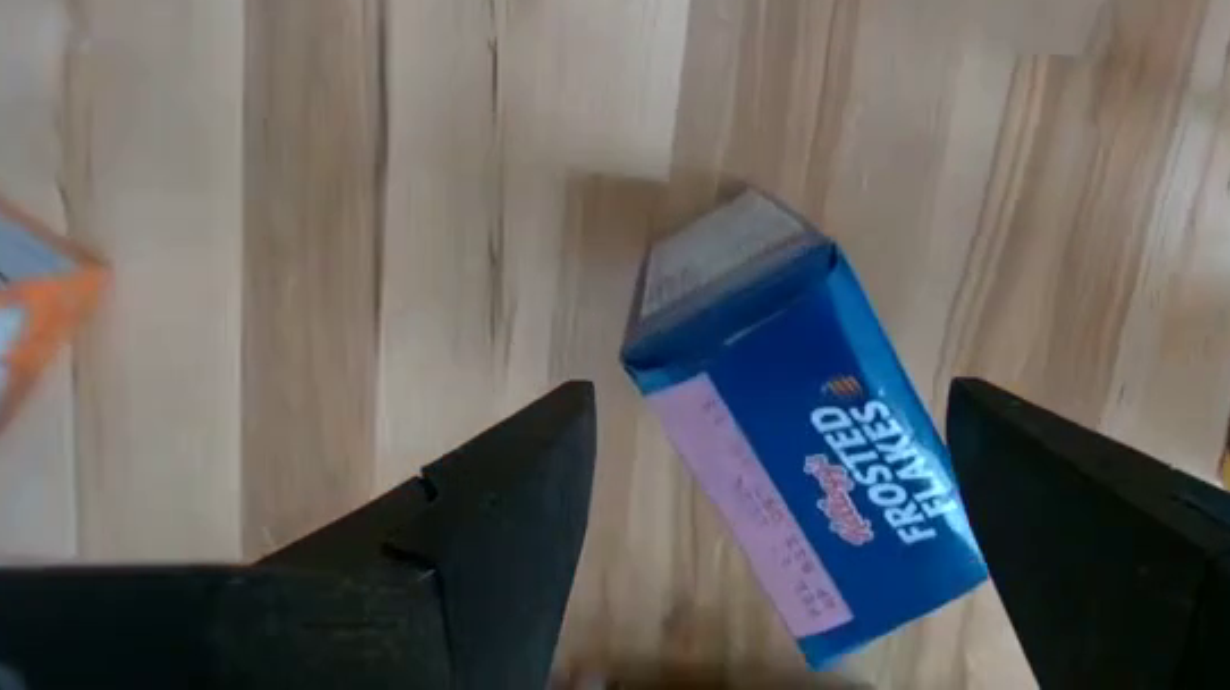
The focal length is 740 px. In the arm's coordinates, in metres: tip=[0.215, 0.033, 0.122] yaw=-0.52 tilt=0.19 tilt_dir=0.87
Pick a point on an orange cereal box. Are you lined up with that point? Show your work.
Orange cereal box: pixel (39, 278)
Going straight down, the gripper lands at: (771, 381)
Gap right in the picture ≈ -0.200 m
Gap up in the picture ≈ 0.001 m
Picture right, in the arm's axes = (cos(yaw), sin(yaw)) = (cos(-0.52), sin(-0.52)) = (0.868, -0.497)
Picture up, in the arm's axes = (-sin(yaw), cos(yaw)) = (0.497, 0.868)
Move = gap right · picture right + gap up · picture up = -0.200 · (0.868, -0.497) + 0.001 · (0.497, 0.868) = (-0.173, 0.100) m
New position = tip + move = (0.215, 0.033) + (-0.173, 0.100) = (0.042, 0.133) m
Length of the move = √((-0.173)² + 0.100²) = 0.200 m
Lined up (within 0.02 m)? 0.200 ≥ 0.02, so no
